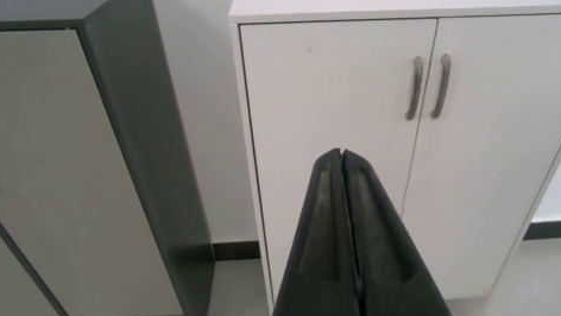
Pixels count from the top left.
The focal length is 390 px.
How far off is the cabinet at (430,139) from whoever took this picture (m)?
Looks like 0.605 m.
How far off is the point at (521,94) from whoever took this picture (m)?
Looks like 0.559 m.
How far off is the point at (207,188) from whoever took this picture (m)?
Looks like 1.045 m.
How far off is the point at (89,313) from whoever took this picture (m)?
Looks like 0.862 m.
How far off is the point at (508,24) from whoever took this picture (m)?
Looks like 0.498 m.
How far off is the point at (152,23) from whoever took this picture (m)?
Looks like 0.751 m.
